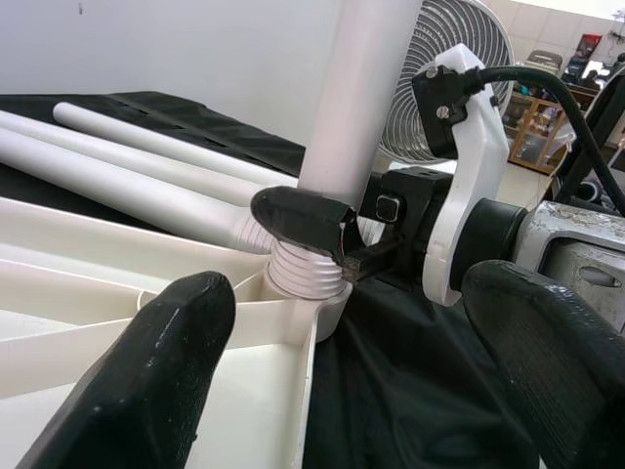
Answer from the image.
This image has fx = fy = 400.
The estimated depth of point (400,145) from the camera is 9.9 inches.
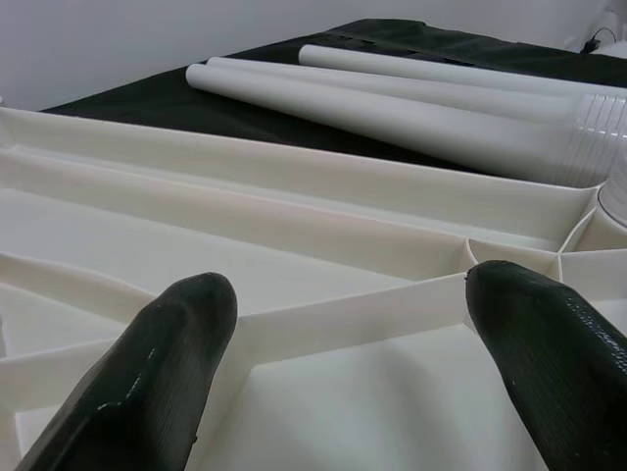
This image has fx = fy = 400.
The estimated depth of point (332,383) from the camera is 5.5 inches.
